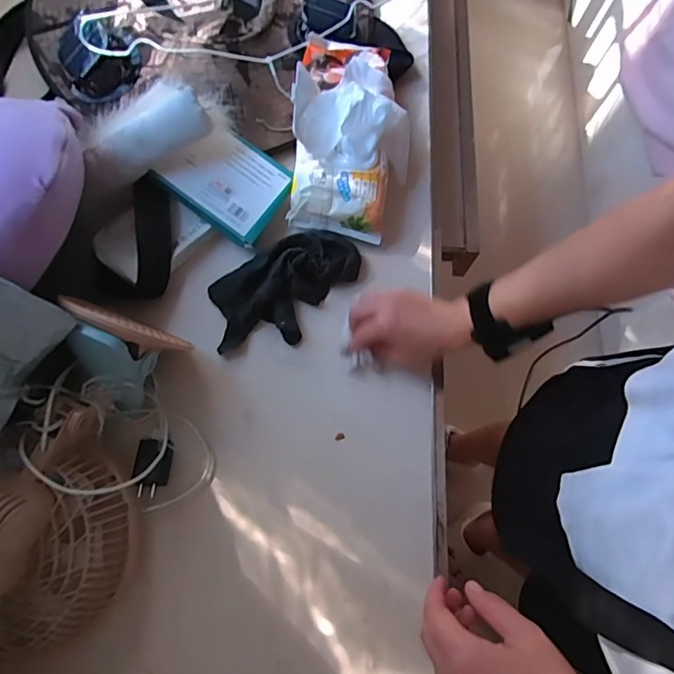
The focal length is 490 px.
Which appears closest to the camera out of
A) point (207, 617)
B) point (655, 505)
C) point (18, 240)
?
point (655, 505)

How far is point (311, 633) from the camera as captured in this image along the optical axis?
19.05 inches

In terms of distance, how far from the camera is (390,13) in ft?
2.38

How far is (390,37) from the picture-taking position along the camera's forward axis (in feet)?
2.30

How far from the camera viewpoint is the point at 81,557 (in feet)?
1.44

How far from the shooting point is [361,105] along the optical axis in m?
0.53

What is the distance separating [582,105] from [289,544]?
5.465 feet

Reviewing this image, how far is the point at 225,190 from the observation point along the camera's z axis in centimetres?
57.6

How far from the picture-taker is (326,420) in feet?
1.82

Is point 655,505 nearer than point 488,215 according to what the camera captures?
Yes

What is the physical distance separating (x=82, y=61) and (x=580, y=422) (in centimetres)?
66.3

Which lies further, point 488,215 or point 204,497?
point 488,215

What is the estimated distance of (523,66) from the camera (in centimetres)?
168.3

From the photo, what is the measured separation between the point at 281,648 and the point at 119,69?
2.214 feet

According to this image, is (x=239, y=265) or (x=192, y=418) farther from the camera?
(x=239, y=265)

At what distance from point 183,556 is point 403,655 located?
23.7cm

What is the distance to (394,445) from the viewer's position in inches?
21.84

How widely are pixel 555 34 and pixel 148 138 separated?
1737 mm

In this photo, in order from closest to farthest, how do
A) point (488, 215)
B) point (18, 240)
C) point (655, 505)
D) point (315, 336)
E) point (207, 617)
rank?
point (655, 505) → point (18, 240) → point (207, 617) → point (315, 336) → point (488, 215)

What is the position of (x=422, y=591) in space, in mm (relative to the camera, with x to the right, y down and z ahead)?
(86, 256, 495)

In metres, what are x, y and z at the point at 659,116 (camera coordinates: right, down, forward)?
(0.657, -0.450, 1.003)

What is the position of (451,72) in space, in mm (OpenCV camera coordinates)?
(195, -451, 839)

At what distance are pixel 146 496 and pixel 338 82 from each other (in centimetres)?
50.2
